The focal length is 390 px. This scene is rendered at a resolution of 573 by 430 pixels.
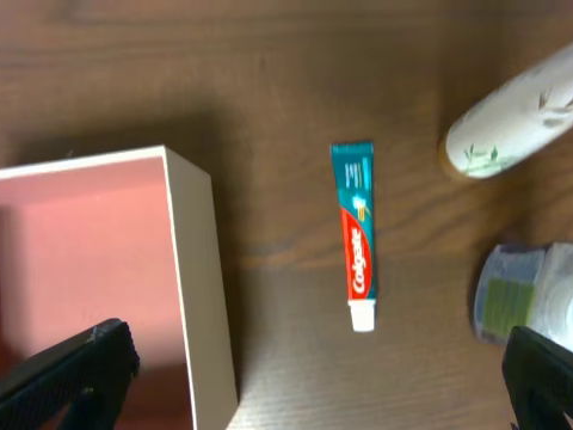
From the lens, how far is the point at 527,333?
0.08 metres

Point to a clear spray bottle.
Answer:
[566,317]

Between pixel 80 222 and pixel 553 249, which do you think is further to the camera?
pixel 80 222

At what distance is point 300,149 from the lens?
32.3 cm

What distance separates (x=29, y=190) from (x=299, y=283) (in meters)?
0.21

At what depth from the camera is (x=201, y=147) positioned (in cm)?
33.2

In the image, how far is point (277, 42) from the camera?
13.14 inches

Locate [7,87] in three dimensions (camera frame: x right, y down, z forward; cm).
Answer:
(-24.4, -11.2, 35.4)

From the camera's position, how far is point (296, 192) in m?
0.32

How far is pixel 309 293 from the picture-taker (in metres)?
0.31

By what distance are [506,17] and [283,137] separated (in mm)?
217

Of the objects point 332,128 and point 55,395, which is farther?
point 332,128

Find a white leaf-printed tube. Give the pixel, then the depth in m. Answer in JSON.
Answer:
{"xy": [555, 88], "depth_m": 0.149}

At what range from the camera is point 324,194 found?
317mm

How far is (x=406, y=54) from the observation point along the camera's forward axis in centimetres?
32.1

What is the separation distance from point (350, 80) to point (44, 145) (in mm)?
268

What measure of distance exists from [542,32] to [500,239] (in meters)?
0.18

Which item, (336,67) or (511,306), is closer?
(511,306)

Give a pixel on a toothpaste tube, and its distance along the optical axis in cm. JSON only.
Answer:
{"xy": [357, 233], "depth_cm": 29.3}

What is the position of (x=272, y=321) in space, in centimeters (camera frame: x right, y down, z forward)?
(-1.0, 8.6, 31.3)
